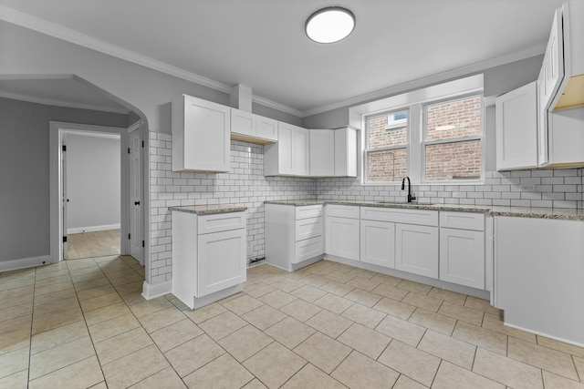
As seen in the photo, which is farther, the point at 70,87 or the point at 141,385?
the point at 70,87

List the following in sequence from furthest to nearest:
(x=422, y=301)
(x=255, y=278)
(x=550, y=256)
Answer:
(x=255, y=278)
(x=422, y=301)
(x=550, y=256)

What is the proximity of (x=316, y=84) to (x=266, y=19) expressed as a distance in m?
1.49

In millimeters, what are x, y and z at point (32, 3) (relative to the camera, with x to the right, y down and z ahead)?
(-2039, -1505, 1944)

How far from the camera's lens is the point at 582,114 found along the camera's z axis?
2.01 metres

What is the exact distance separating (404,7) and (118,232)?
758 cm

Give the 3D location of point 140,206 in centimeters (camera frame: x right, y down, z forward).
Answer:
(-250, 20, 408)

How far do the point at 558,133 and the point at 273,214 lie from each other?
10.6 ft

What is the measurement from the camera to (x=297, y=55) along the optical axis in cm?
279

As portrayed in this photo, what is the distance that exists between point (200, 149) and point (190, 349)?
1.98 metres

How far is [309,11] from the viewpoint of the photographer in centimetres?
209

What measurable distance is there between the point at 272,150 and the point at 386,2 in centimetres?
239

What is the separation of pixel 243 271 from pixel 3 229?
150 inches

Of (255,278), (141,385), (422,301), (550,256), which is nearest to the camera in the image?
(141,385)

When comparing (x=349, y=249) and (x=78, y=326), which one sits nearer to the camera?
(x=78, y=326)

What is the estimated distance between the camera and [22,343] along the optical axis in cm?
194

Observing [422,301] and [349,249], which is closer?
[422,301]

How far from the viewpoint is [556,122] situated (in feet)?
6.95

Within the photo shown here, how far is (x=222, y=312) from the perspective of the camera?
2.43m

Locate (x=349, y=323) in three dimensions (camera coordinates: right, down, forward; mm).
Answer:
(507, 1152, 2201)

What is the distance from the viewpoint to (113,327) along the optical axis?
216cm

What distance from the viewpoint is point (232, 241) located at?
2.75 meters

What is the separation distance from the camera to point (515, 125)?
2520 millimetres
